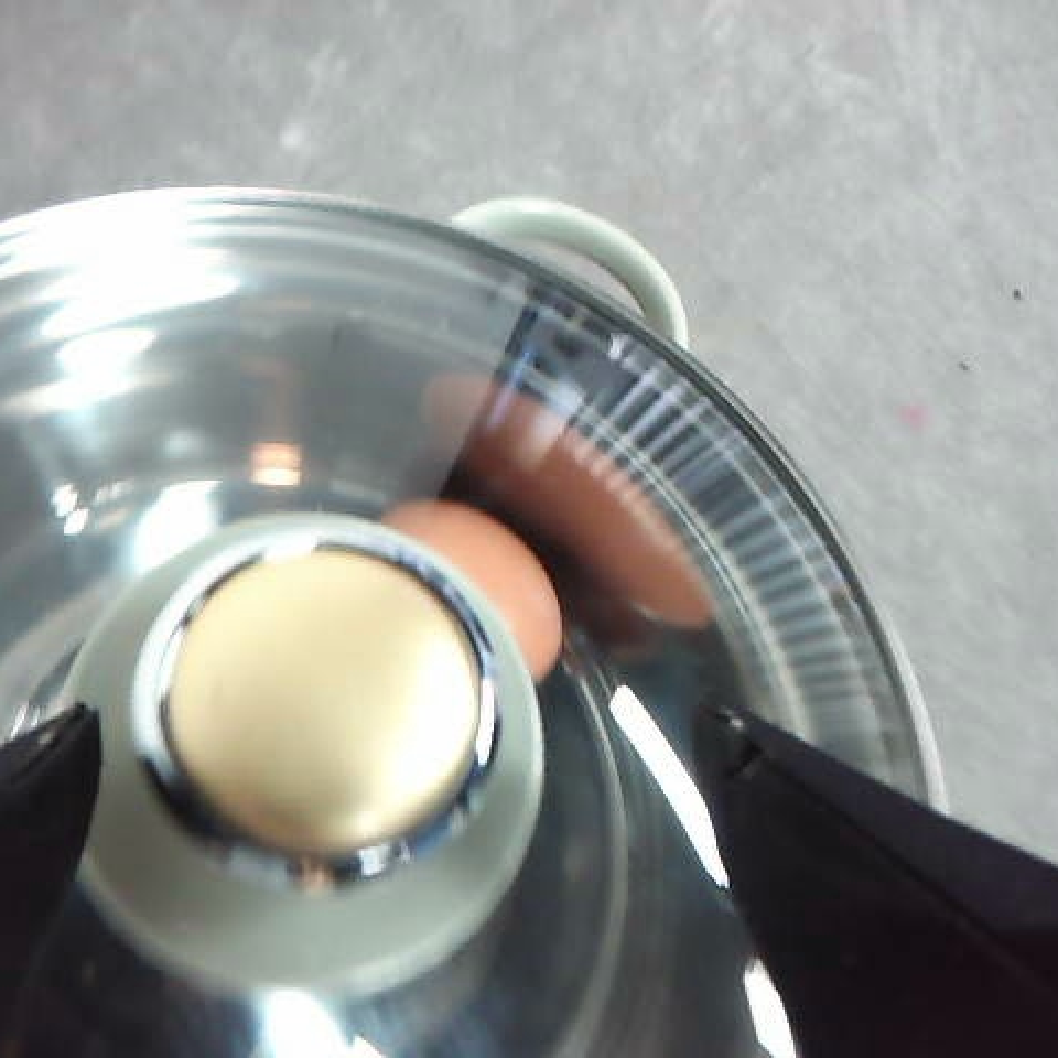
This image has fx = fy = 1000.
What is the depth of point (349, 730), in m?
0.124
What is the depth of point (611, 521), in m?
0.236
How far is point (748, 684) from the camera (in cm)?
21.5
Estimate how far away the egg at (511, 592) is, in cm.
26.1
